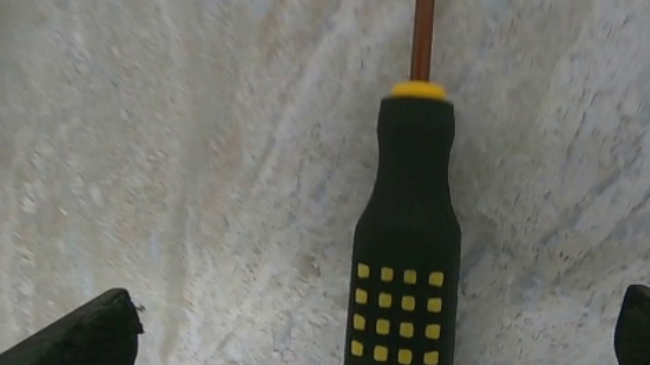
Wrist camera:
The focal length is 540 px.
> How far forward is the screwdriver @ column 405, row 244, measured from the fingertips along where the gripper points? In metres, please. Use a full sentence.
Moving straight along its axis, the tool tip reaches the level of the screwdriver @ column 405, row 244 after 0.025 metres.
